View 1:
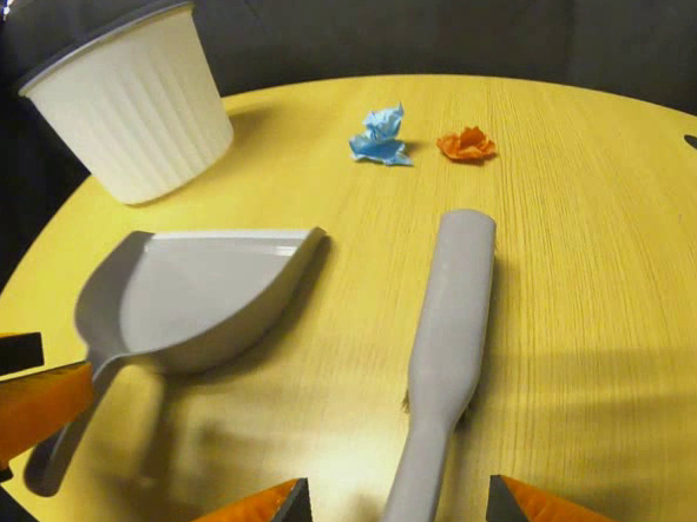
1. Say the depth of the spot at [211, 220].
35.2 centimeters
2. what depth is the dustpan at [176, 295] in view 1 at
29.5 centimeters
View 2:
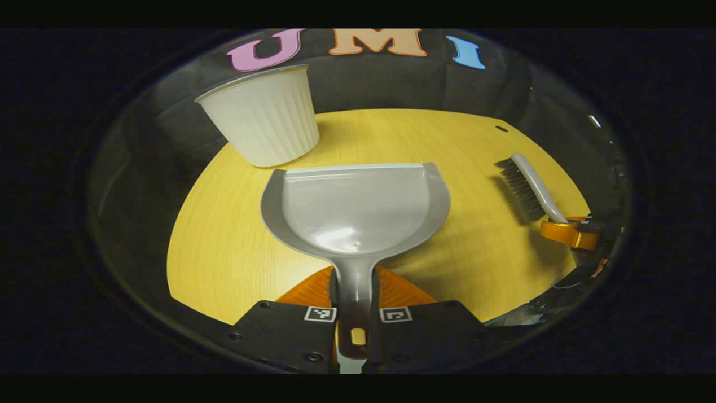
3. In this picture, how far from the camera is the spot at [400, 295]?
9.0 centimeters
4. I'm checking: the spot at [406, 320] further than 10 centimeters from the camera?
nope
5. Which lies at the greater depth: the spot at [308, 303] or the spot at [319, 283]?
the spot at [319, 283]
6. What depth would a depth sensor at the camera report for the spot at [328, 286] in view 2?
10.0 centimeters
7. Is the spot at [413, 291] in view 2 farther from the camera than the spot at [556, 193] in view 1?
nope
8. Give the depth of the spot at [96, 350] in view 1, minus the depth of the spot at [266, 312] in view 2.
15.4 centimeters
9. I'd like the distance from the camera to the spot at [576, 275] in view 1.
23.3 centimeters
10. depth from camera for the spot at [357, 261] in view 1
27.6 centimeters
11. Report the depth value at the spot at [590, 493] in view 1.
13.6 centimeters
